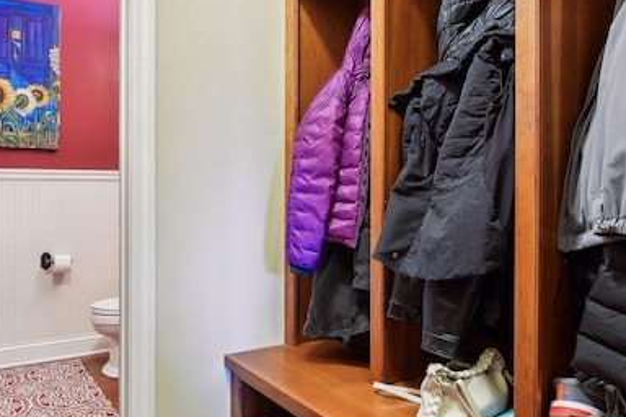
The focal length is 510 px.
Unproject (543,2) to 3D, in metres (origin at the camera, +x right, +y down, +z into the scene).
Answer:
(0.45, -0.42, 1.10)

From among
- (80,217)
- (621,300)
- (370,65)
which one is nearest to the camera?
(621,300)

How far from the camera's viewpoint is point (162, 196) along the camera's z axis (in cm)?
149

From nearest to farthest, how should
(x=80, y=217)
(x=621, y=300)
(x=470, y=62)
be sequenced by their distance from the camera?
(x=621, y=300), (x=470, y=62), (x=80, y=217)

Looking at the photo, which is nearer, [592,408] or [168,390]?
[592,408]

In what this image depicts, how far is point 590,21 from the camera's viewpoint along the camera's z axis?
3.91 feet

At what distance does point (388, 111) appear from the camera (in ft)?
4.70

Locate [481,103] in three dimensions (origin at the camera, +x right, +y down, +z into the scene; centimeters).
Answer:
(37, -24, 121)

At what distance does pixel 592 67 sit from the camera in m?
1.19

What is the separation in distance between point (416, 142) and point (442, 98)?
0.12 meters

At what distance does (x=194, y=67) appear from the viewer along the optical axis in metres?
1.56

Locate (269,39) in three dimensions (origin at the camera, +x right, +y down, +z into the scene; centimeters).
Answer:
(-15, -58, 174)

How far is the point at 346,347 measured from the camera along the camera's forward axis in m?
1.74

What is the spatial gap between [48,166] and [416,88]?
2.35 m

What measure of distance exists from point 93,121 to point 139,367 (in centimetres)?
204

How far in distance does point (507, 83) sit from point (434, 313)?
0.54m

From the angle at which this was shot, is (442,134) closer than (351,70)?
Yes

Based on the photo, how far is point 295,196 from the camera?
5.21 feet

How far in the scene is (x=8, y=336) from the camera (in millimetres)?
2641

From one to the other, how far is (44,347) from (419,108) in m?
2.54

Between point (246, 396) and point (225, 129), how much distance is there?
87 centimetres

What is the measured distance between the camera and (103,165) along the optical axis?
302 centimetres
